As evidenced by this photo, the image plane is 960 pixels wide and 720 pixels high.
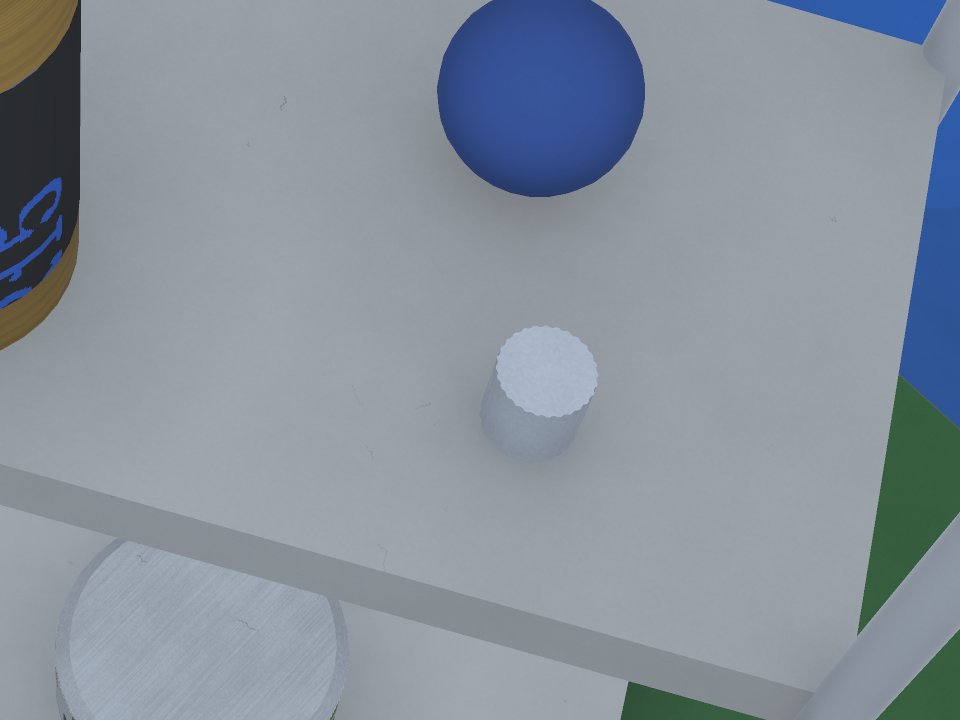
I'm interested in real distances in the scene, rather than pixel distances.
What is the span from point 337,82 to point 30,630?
0.292 metres

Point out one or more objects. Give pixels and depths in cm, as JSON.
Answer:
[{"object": "cap", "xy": [538, 394], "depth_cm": 40.5}]

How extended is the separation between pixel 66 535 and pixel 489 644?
0.445ft

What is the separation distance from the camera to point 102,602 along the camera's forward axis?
658mm

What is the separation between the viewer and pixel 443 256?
0.438 meters

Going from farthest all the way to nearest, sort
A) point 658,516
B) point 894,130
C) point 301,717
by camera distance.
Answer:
point 301,717
point 894,130
point 658,516

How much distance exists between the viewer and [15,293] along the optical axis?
0.400 meters

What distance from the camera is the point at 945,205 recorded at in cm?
105.9

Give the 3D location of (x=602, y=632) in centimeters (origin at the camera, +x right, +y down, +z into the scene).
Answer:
(2.2, 4.9, 40.6)

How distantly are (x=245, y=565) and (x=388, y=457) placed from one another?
3.3 centimetres

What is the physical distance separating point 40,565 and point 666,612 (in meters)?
0.334

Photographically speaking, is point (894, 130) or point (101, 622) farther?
point (101, 622)

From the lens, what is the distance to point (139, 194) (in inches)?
17.08

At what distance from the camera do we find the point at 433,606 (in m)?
0.413

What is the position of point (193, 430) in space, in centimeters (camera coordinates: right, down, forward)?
(-5.2, 1.3, 41.2)

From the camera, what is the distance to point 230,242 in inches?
17.01

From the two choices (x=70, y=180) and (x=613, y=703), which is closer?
(x=70, y=180)

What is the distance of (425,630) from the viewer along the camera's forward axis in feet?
2.322
